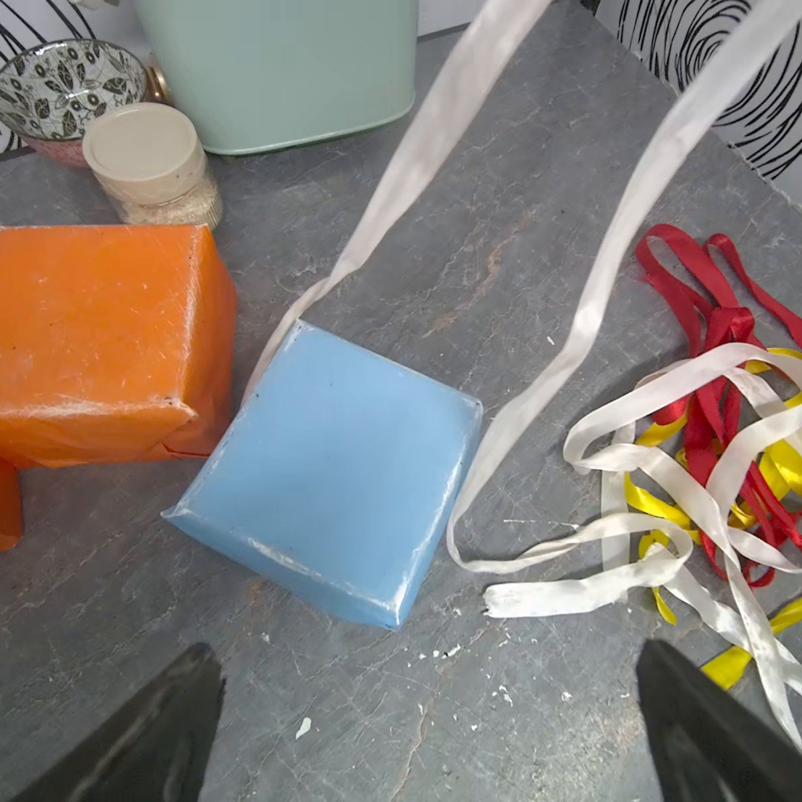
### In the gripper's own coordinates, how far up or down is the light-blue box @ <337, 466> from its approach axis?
You'd move 55 millimeters down.

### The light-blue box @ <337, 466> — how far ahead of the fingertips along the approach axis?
Roughly 149 millimeters.

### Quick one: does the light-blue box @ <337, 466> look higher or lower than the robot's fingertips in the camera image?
The light-blue box @ <337, 466> is higher in the camera image.

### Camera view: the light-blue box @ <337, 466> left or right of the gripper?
The light-blue box @ <337, 466>? left.

